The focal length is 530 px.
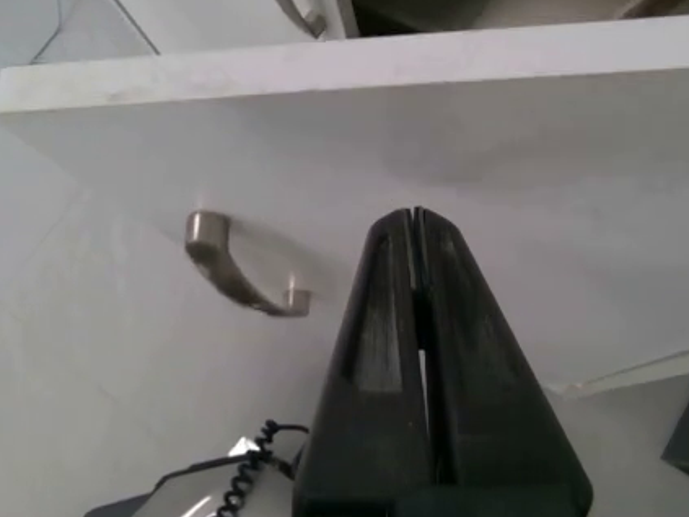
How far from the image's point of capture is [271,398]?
97.8 centimetres

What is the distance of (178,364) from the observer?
103.1 centimetres

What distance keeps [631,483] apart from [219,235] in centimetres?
90.8

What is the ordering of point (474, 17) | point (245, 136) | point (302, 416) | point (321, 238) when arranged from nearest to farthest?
point (245, 136) < point (321, 238) < point (474, 17) < point (302, 416)

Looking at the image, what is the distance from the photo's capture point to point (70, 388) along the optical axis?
1.06 meters

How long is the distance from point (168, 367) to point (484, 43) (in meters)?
1.03

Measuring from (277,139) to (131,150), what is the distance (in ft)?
0.12

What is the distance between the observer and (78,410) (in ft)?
3.44

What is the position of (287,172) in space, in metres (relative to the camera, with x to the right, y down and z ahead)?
(-0.014, -0.022, 0.136)

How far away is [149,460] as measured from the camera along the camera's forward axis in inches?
39.14

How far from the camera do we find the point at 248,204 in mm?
159

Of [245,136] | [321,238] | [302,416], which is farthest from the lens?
[302,416]

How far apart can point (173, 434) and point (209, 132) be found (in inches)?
38.88

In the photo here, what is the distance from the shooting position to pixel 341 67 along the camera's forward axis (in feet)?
0.34

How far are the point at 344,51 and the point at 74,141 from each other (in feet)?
0.22

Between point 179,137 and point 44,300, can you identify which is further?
point 44,300

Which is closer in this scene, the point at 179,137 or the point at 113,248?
the point at 179,137

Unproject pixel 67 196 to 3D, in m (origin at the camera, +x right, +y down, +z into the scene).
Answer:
(-0.590, -0.133, 1.177)

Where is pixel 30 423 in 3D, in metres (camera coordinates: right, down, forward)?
(-0.601, 0.316, 1.060)

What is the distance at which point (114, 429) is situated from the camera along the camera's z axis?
102.4 centimetres

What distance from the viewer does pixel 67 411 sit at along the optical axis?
3.455 ft

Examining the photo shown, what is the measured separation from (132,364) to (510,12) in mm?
944

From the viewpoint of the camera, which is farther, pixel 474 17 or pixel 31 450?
pixel 31 450
